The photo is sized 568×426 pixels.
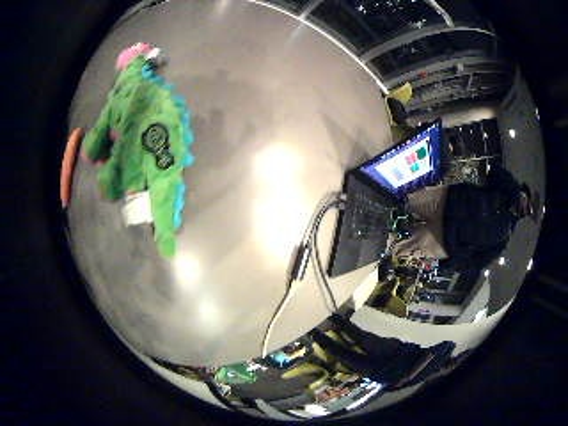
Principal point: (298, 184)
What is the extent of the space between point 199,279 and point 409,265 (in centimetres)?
353.4

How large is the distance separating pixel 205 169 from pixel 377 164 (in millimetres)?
325

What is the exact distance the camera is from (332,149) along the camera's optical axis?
29.9 cm

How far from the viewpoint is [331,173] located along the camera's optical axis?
11.37 inches

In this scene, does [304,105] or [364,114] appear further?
[364,114]

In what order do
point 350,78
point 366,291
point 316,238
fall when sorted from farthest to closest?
point 366,291, point 350,78, point 316,238

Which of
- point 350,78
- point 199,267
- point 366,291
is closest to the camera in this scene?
point 199,267

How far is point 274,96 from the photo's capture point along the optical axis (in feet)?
0.708

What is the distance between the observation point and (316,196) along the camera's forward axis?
25.9 centimetres

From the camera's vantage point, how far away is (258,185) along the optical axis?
0.190 m

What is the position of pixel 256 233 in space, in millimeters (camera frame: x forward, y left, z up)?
(180, 66, -82)

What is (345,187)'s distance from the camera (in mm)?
308

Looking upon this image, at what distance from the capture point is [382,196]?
0.429 m

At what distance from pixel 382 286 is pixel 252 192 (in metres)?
2.846

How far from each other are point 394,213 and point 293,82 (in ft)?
2.111

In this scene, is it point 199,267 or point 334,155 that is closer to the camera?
point 199,267

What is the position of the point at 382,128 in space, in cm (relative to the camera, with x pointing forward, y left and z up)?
(54.7, -38.7, 23.3)

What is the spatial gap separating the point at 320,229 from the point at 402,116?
1840mm

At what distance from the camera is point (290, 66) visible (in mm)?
244

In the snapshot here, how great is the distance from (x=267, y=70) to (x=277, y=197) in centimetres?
24.3

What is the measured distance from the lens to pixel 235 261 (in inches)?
6.11

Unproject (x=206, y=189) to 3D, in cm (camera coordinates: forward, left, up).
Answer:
(14.6, 12.0, -1.4)
